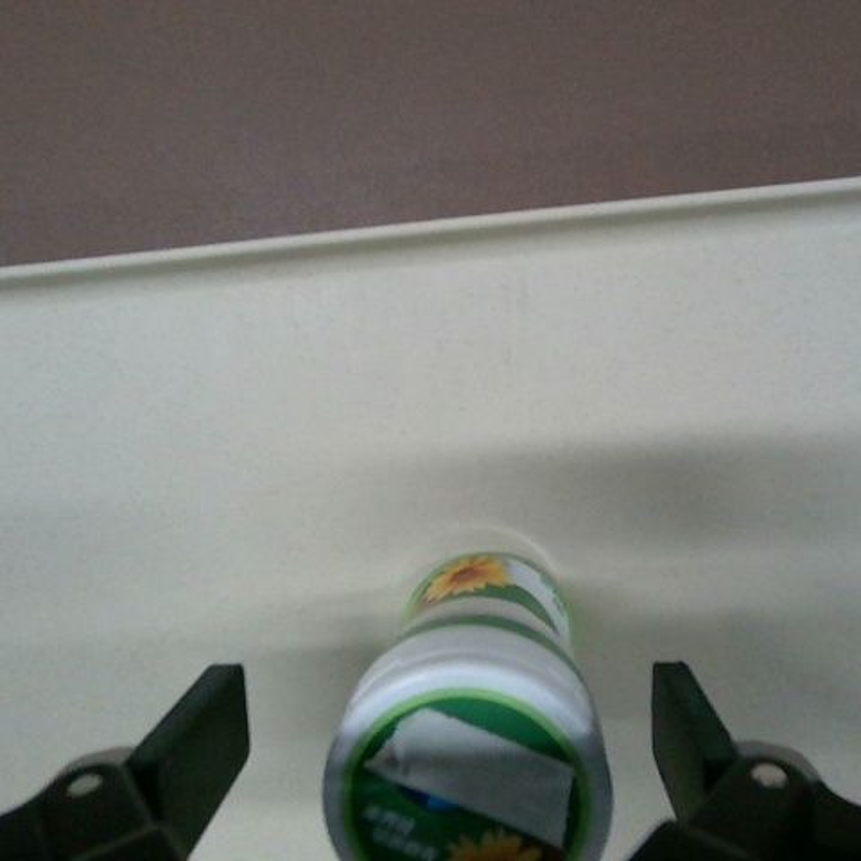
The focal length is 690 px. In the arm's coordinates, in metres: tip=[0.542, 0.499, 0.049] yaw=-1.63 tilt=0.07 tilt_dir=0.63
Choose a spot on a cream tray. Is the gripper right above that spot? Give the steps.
Cream tray: pixel (775, 359)
Spot straight below the gripper: (452, 669)
Gap right in the picture ~ 0.089 m
Gap up in the picture ~ 0.068 m
Picture right, in the arm's axes = (cos(yaw), sin(yaw)) = (cos(-1.63), sin(-1.63)) = (-0.059, -0.998)
Picture up, in the arm's axes = (-sin(yaw), cos(yaw)) = (0.998, -0.059)
Move = gap right * picture right + gap up * picture up = 0.089 * (-0.059, -0.998) + 0.068 * (0.998, -0.059) = (0.063, -0.093) m
Target = tip + move = (0.542, 0.499) + (0.063, -0.093) = (0.605, 0.406) m
Length of the move = sqrt(0.063**2 + (-0.093)**2) = 0.112 m
Lined up (within 0.02 m)? 0.112 >= 0.02, so no
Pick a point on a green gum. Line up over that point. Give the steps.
Green gum: pixel (472, 720)
Spot straight below the gripper: (452, 669)
Gap right in the picture ~ 0.007 m
Gap up in the picture ~ 0.003 m
Picture right, in the arm's axes = (cos(yaw), sin(yaw)) = (cos(-1.63), sin(-1.63)) = (-0.059, -0.998)
Picture up, in the arm's axes = (-sin(yaw), cos(yaw)) = (0.998, -0.059)
Move = gap right * picture right + gap up * picture up = 0.007 * (-0.059, -0.998) + 0.003 * (0.998, -0.059) = (0.003, -0.007) m
Target = tip + move = (0.542, 0.499) + (0.003, -0.007) = (0.545, 0.492) m
Length of the move = sqrt(0.003**2 + (-0.007)**2) = 0.008 m
Lined up before the move (within 0.02 m)? 0.008 < 0.02, so yes
